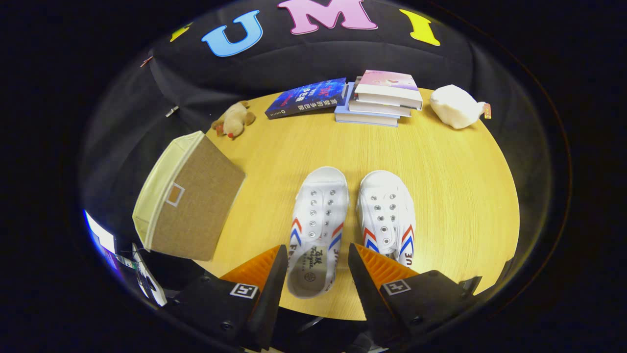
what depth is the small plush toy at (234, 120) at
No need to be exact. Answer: approx. 49 centimetres
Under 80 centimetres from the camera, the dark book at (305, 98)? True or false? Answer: true
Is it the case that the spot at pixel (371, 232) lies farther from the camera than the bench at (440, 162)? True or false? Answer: false
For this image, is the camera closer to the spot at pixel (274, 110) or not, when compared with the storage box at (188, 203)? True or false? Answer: false
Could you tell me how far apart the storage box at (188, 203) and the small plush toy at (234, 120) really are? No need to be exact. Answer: approx. 41 centimetres
